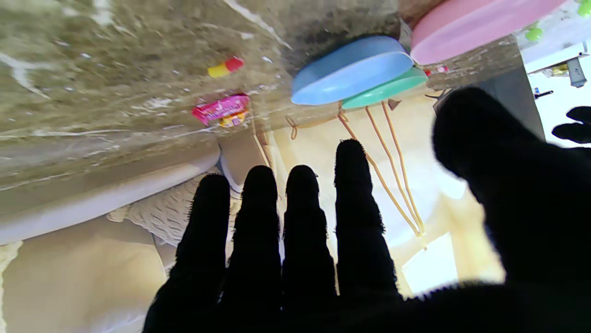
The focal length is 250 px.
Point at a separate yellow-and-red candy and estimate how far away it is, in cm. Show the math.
Pixel: (225, 67)
Edges: (209, 75), (242, 60)
Span in the image = sqrt((242 - 209)^2 + (75 - 60)^2) = 36 px
Physical span ≈ 3.1 cm
Depth = focal length * physical span / span in the image = 250 * 3.1 / 36 = 21.5 cm
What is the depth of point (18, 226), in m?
0.439
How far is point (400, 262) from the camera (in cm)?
67.4
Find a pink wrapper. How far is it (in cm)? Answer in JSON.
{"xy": [220, 108], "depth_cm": 28.6}
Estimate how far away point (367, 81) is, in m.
0.330
